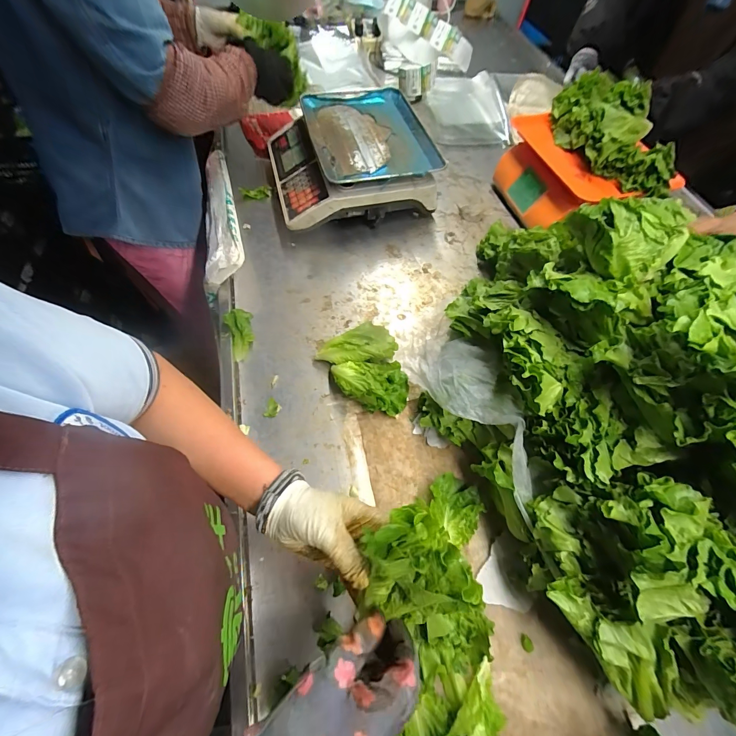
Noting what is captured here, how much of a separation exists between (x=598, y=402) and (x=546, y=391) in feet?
0.180

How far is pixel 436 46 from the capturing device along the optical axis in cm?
104.7

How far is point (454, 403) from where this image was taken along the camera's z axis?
0.414m

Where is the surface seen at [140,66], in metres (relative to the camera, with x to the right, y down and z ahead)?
(-0.314, -0.417, 0.464)

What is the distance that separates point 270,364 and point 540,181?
64.9 centimetres

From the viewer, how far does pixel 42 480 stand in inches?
6.55

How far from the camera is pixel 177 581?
198 millimetres

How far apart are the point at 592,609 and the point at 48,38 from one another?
0.918m

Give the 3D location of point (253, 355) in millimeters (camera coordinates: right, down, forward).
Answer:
(-188, -21, 553)

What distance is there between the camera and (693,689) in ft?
1.005

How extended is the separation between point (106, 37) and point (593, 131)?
29.93 inches

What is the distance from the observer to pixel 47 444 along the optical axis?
0.554ft

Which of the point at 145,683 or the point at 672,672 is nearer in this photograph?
the point at 145,683

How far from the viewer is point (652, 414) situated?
0.320m

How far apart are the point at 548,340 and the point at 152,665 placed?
41.6 cm

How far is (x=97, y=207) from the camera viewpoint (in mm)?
623

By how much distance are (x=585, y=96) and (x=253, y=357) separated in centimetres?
79.7

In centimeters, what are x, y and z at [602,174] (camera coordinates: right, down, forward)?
(44.7, -37.0, 63.9)

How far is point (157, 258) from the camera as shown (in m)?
0.709

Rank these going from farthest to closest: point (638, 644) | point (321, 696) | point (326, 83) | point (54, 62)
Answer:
point (326, 83) → point (54, 62) → point (638, 644) → point (321, 696)

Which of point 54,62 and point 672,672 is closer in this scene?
point 672,672

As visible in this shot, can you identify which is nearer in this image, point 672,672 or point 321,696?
point 321,696

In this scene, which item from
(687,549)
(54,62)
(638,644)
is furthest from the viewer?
(54,62)
